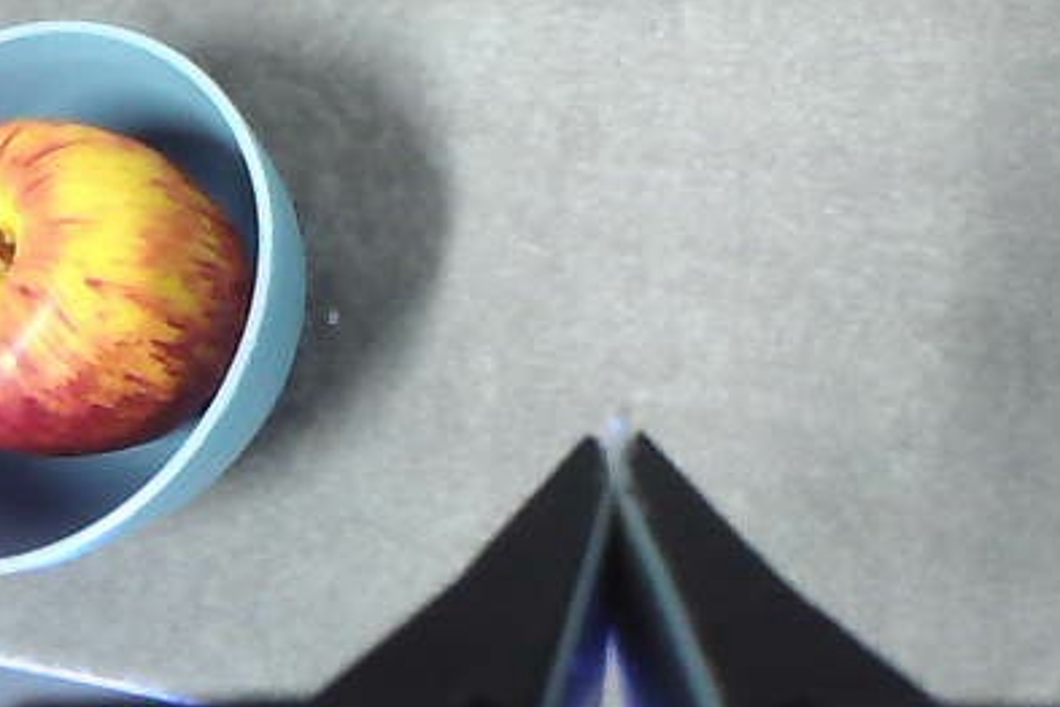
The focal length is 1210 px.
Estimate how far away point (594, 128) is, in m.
0.301
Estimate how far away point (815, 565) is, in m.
0.263
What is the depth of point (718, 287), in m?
0.284
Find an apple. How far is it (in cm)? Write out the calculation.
Pixel: (55, 287)
Edge pixels: (26, 449), (80, 125)
Apparent size = sqrt((80 - 26)^2 + (449 - 125)^2) = 328 px
True size ≈ 7.0 cm
Distance from the camera = focal length * true size / apparent size = 1210 * 7.0 / 328 = 25.8 cm
